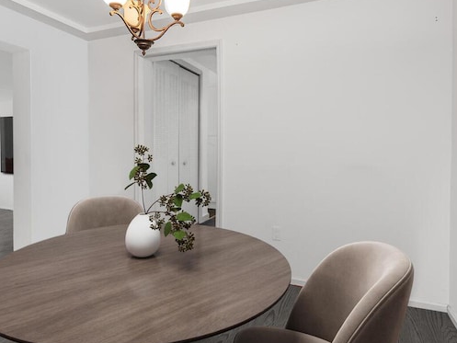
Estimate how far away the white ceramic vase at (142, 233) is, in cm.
138.7
